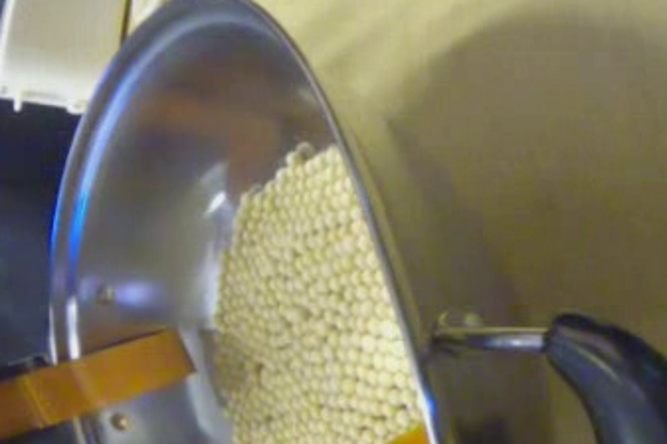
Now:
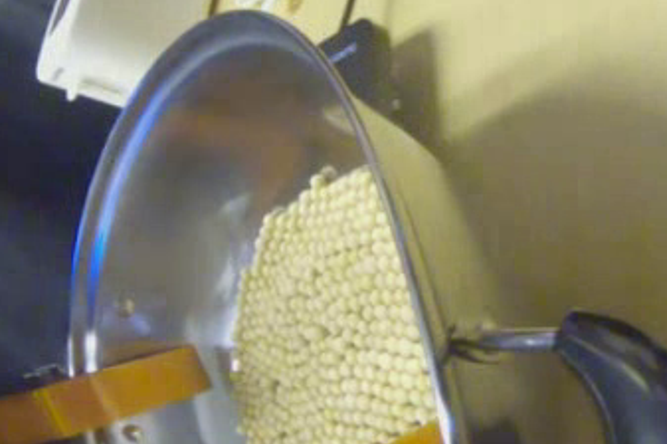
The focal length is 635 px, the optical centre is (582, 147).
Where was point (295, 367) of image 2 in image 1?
[279, 350]
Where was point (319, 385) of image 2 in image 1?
[303, 368]
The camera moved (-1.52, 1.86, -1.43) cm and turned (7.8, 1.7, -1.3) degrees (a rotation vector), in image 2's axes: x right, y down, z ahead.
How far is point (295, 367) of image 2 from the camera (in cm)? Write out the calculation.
Same point in image 1: (279, 350)
Lens distortion: too large to triangulate
Depth ≈ 22.6 cm
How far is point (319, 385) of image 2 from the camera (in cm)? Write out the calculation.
Same point in image 1: (303, 368)
Lens distortion: too large to triangulate
Depth ≈ 21.5 cm
